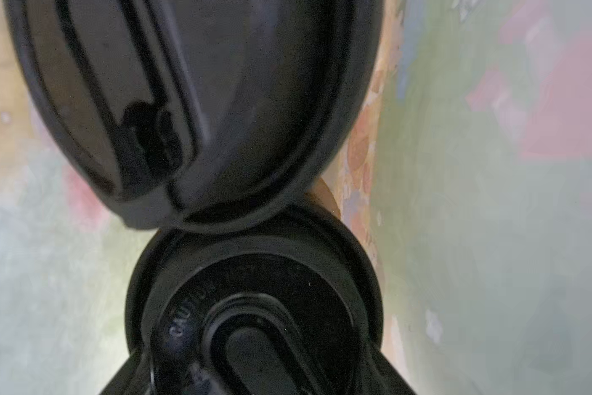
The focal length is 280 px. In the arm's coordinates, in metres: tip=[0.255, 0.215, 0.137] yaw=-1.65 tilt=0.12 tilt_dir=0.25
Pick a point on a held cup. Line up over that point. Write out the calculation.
Held cup: at (255, 286)
Going straight down, the gripper lands at: (251, 347)
Gap right in the image ~ 0.002 m
Gap up in the image ~ 0.028 m
Image right, in the arm's axes = (cos(yaw), sin(yaw)) = (cos(-1.65), sin(-1.65)) = (-0.079, -0.997)
Image up, in the arm's axes = (-sin(yaw), cos(yaw)) = (0.997, -0.079)
Move = gap right * image right + gap up * image up = 0.002 * (-0.079, -0.997) + 0.028 * (0.997, -0.079) = (0.028, -0.004) m
New position = tip + move = (0.255, 0.215) + (0.028, -0.004) = (0.283, 0.211) m
Distance to move = sqrt(0.028**2 + (-0.004)**2) = 0.028 m
Lined up before moving (within 0.02 m)? 0.028 >= 0.02, so no
